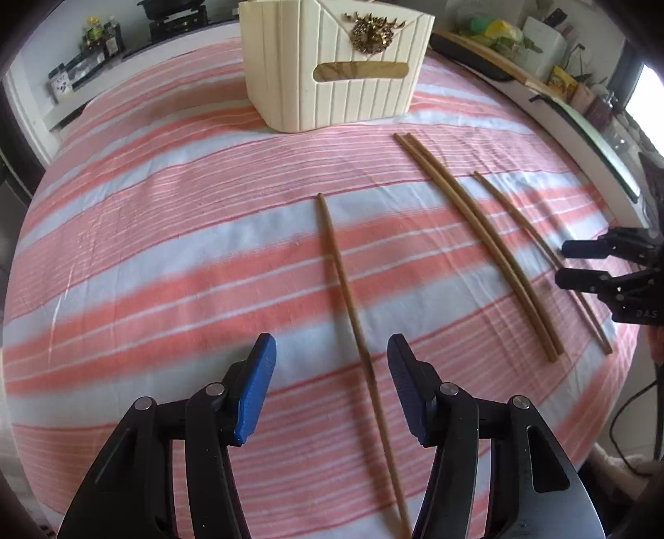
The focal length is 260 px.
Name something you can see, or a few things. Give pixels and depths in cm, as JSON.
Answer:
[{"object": "striped cloth", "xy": [165, 231], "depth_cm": 14.7}, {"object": "cream ribbed utensil holder", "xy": [336, 66], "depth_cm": 15.2}]

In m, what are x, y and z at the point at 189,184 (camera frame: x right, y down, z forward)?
(-0.107, -0.069, 0.166)

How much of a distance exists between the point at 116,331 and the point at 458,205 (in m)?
0.254

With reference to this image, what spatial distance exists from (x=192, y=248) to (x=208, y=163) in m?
0.081

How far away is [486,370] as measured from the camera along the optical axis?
12.2 cm

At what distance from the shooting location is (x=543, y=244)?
0.561ft

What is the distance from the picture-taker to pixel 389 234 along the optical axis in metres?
0.157

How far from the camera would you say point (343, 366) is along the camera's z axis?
0.122m

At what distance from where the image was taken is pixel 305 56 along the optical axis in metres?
0.134

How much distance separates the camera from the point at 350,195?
0.170m

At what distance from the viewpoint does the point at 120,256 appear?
0.448 ft

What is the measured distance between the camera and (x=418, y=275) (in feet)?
0.479

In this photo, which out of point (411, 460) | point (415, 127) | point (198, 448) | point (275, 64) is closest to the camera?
point (198, 448)

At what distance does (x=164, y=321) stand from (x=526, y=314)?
233 mm

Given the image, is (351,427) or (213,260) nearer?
(351,427)

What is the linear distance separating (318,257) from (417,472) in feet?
0.437

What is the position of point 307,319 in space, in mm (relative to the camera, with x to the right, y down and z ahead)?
(-11, 23, 131)

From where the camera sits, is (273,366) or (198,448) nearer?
(198,448)
